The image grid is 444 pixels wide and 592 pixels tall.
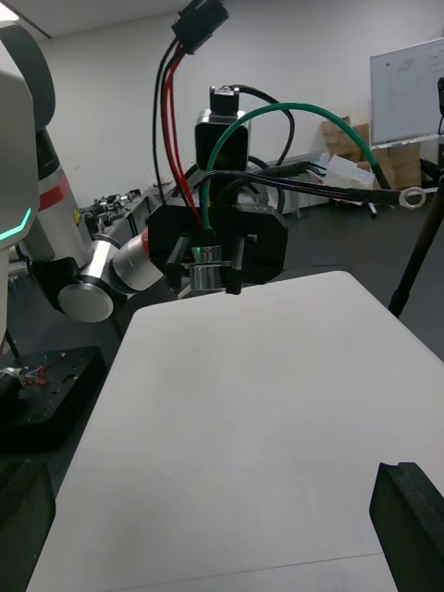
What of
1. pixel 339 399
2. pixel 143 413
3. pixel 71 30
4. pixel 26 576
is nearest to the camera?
pixel 26 576

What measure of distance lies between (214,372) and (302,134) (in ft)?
15.150

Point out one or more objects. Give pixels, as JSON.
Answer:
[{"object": "ring terminal", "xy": [413, 195]}, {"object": "plug", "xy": [198, 23]}]

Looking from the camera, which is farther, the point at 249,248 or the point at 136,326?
the point at 136,326

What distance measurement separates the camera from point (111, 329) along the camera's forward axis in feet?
9.411

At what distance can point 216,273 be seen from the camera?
26.3cm

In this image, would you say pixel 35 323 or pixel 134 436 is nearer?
pixel 134 436

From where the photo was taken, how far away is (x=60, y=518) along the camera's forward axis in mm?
560

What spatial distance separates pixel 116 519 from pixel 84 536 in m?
0.047

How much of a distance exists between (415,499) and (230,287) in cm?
19.5

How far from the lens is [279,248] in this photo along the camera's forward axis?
0.301m

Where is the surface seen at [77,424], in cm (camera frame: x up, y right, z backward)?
(-68.7, -75.3, -195.2)

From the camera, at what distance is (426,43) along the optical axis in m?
3.621

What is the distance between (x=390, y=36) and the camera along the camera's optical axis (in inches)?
169.76

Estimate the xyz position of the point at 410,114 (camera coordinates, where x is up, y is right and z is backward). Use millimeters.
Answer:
(1962, 2072, -3856)

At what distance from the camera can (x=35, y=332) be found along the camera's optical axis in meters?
3.102

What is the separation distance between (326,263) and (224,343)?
2639 millimetres

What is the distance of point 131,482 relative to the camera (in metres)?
0.596
